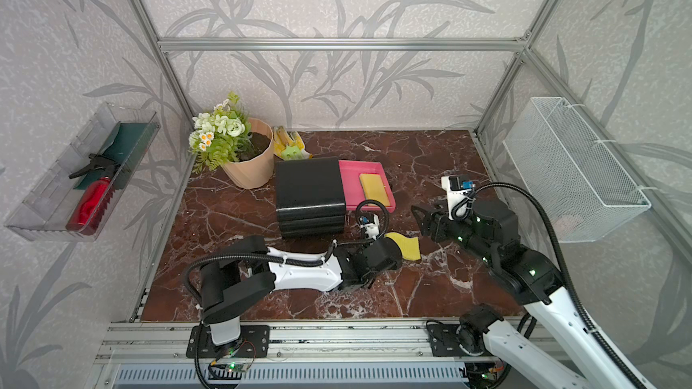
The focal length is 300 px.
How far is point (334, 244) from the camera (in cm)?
65.8
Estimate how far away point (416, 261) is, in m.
0.884
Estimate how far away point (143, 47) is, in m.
0.921
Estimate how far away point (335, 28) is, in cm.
94.7
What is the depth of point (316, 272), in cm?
53.9
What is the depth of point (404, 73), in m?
1.075
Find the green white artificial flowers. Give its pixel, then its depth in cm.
(217, 135), 81.4 cm
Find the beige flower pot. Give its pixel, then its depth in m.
(251, 171), 0.943 m
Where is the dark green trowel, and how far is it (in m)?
(126, 141), 0.768 m
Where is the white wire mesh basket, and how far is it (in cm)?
(589, 199), 61.9 cm
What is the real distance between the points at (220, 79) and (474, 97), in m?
0.967
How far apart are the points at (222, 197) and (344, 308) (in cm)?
54.2
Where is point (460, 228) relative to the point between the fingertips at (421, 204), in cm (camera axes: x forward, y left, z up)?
-12.1, -4.1, -3.0
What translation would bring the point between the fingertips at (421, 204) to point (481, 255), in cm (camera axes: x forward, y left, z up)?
-16.6, -5.9, -6.9
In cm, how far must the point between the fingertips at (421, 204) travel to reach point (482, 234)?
19.5
